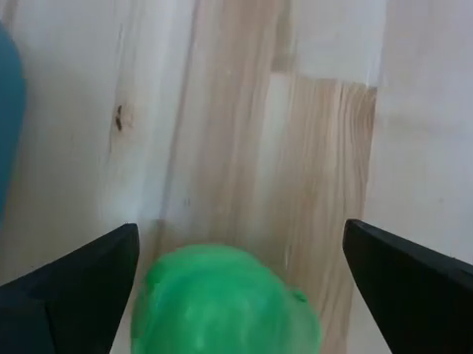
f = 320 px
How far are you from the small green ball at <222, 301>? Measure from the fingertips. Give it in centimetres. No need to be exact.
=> About 2cm
